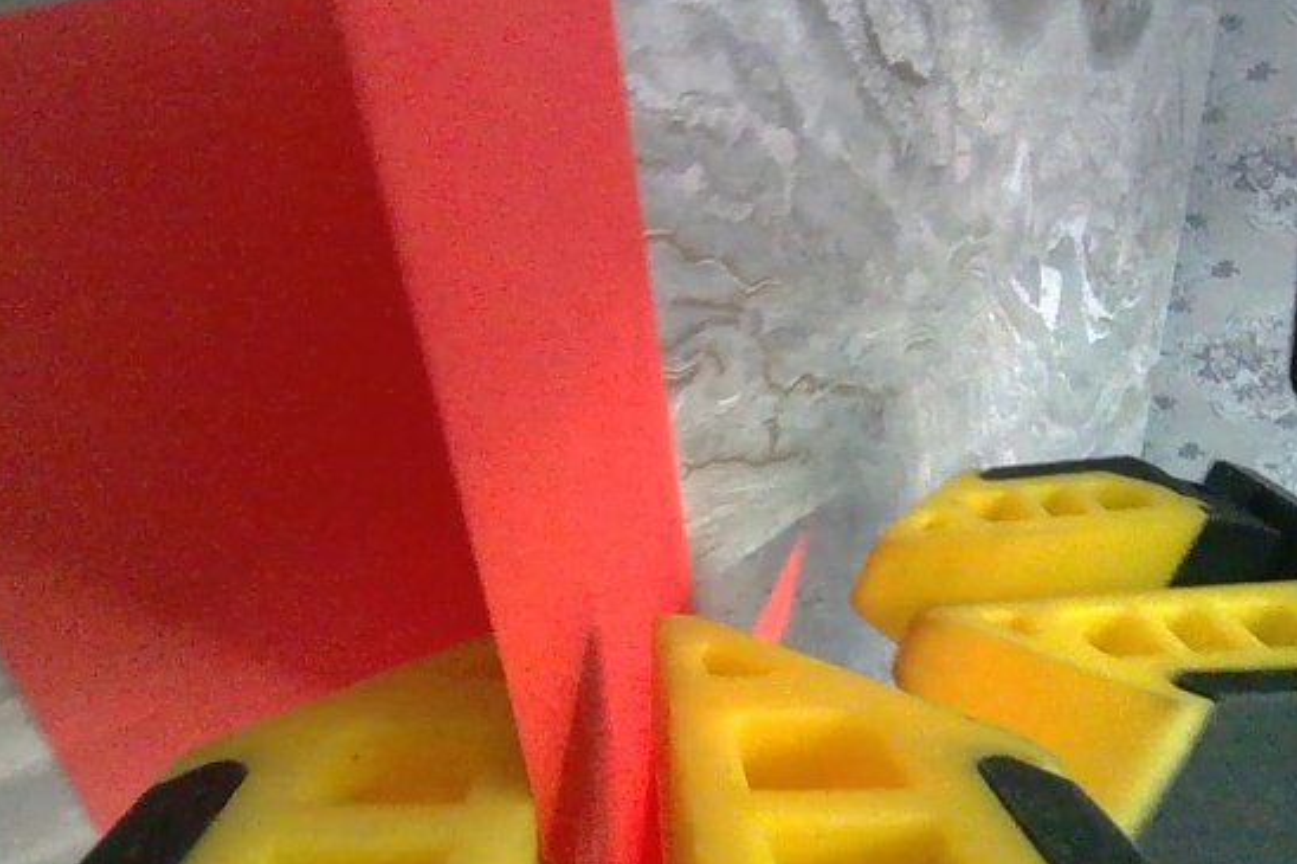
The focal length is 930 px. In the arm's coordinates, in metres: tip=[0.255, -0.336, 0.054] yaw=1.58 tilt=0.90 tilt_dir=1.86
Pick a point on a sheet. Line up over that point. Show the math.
Sheet: pixel (181, 342)
Where the gripper would land: (392, 562)
Gap right in the image ~ -0.023 m
Gap up in the image ~ 0.032 m
Image right, in the arm's axes = (cos(yaw), sin(yaw)) = (cos(1.58), sin(1.58)) = (-0.009, 1.000)
Image up, in the arm's axes = (-sin(yaw), cos(yaw)) = (-1.000, -0.009)
Move = gap right * image right + gap up * image up = -0.023 * (-0.009, 1.000) + 0.032 * (-1.000, -0.009) = (-0.032, -0.023) m
Target = tip + move = (0.255, -0.336) + (-0.032, -0.023) = (0.223, -0.359) m
Length of the move = sqrt((-0.032)**2 + (-0.023)**2) = 0.039 m
Lined up already (within 0.02 m)? 0.039 >= 0.02, so no
